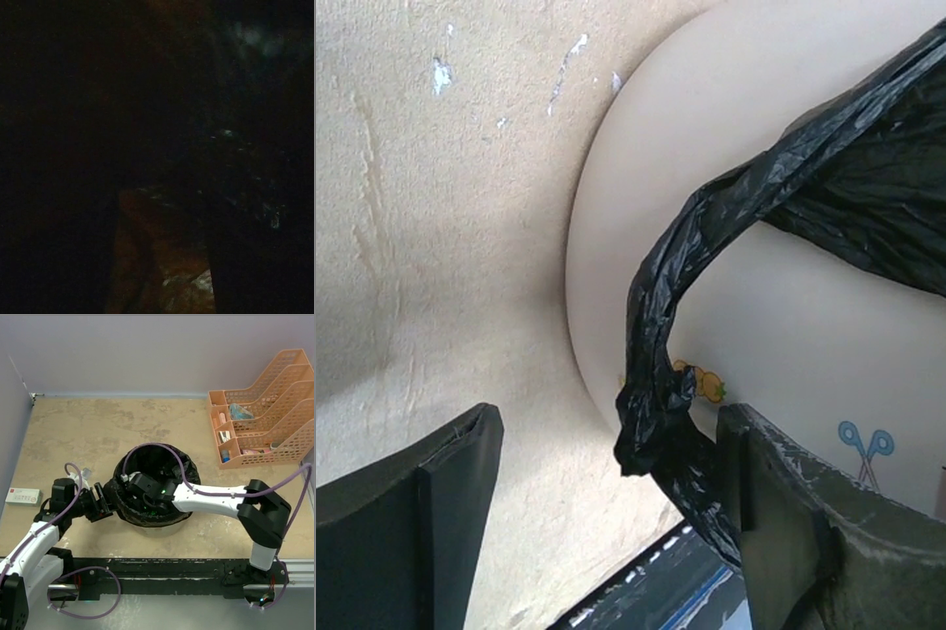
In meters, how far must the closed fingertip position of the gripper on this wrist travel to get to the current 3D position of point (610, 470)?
0.121

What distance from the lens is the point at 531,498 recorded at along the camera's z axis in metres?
0.223

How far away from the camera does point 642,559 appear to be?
0.996 ft

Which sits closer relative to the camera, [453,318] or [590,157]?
[453,318]

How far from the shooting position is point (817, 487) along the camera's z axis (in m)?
0.089

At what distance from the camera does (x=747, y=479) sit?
13.0cm

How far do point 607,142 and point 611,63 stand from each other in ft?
0.104

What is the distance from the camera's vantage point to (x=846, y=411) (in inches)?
4.92

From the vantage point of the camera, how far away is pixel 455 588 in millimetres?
115

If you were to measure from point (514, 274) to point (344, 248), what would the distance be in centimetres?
5.7

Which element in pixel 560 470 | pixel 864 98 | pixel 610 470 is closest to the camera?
pixel 864 98

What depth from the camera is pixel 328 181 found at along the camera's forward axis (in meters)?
0.139

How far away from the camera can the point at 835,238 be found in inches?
5.01

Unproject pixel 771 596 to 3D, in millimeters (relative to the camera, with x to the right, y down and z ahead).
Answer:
(26, 52, 103)

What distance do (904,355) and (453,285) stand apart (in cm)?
12.6

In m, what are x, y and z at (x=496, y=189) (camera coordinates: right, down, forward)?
(-0.042, -0.039, 0.177)

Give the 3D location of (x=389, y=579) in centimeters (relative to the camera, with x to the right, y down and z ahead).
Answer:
(-3.8, 4.1, 8.8)

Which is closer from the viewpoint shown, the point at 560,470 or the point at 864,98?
the point at 864,98

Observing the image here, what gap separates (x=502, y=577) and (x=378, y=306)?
0.126 m

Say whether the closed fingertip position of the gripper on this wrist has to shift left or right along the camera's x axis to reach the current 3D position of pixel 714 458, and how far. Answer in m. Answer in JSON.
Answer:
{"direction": "right", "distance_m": 0.025}

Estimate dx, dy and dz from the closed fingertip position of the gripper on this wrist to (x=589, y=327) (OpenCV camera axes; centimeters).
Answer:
(-1.1, -2.2, 4.9)

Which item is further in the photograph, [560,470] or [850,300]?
[560,470]

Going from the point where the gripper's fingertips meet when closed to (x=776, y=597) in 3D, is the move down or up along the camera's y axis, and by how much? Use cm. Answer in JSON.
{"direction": "down", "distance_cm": 2.4}

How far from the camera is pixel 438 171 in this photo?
0.160m

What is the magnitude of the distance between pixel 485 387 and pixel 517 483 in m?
0.046

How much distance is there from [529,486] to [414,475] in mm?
130

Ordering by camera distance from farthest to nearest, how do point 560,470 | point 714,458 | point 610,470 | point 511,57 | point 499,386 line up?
point 610,470, point 560,470, point 499,386, point 511,57, point 714,458
